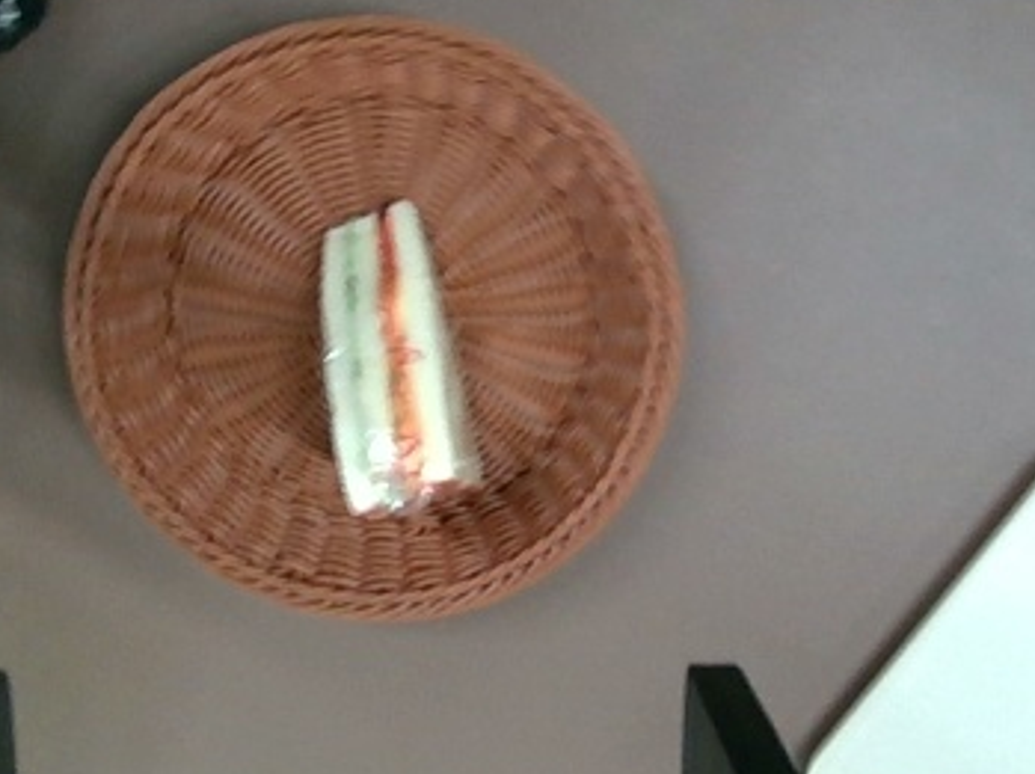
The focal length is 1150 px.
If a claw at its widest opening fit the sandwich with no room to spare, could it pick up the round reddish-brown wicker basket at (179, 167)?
no

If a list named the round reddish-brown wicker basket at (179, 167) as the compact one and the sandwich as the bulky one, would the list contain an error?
yes

